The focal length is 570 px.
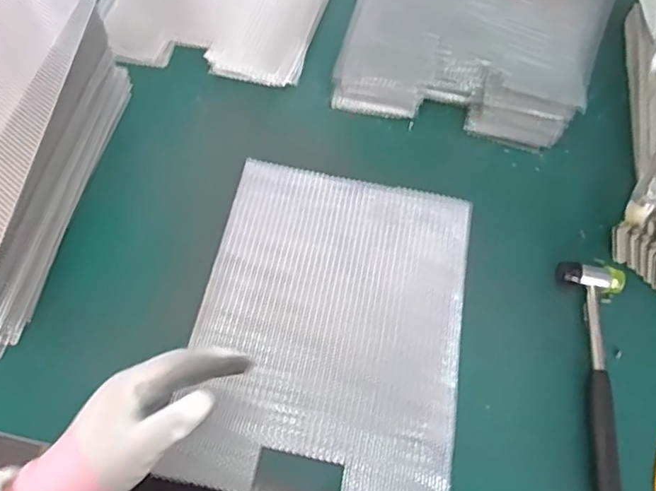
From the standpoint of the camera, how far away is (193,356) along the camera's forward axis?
0.39 m

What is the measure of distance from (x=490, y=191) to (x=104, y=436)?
46.8cm

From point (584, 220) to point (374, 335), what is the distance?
27.3cm

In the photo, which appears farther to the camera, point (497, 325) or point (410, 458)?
point (497, 325)

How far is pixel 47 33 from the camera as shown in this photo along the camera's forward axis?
505 mm

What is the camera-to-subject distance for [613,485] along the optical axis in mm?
499

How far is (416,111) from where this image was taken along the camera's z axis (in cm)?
67.6

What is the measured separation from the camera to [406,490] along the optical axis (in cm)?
48.3

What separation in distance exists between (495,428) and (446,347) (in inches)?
3.37

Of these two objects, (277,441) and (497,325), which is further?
(497,325)

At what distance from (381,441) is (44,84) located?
425mm

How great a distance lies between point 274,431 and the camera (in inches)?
19.35

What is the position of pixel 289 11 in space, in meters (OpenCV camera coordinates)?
(-0.049, -0.294, 0.714)

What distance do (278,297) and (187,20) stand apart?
38.6 cm

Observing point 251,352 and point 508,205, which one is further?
point 508,205

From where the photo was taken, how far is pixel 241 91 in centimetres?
67.2

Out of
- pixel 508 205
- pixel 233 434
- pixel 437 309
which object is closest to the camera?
pixel 233 434

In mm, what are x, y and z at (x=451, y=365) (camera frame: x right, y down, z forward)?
(115, 113, 535)

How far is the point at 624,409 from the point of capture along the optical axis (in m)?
0.55

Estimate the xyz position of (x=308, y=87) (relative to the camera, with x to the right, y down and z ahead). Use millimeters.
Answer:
(-25, -190, 686)

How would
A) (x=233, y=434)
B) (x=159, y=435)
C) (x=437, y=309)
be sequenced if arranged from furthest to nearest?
(x=437, y=309)
(x=233, y=434)
(x=159, y=435)

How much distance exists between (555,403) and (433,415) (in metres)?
0.12

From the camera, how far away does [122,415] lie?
0.36m
